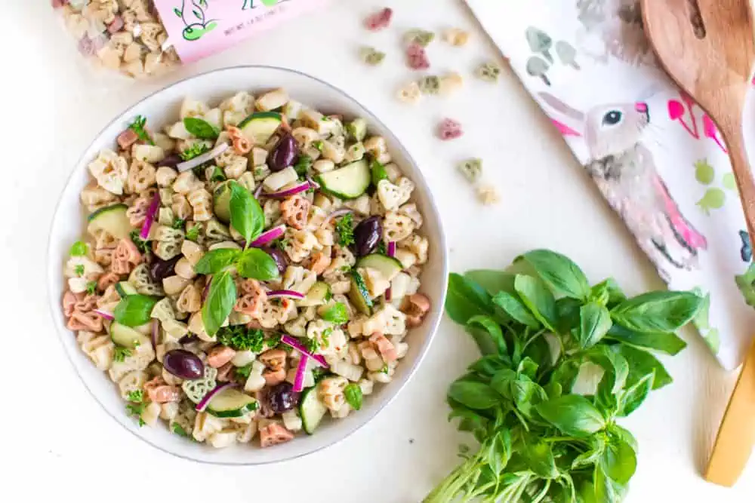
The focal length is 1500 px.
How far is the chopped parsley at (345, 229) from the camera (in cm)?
96.3
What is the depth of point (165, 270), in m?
0.953
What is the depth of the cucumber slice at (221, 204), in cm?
94.3
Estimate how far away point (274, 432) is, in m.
0.962
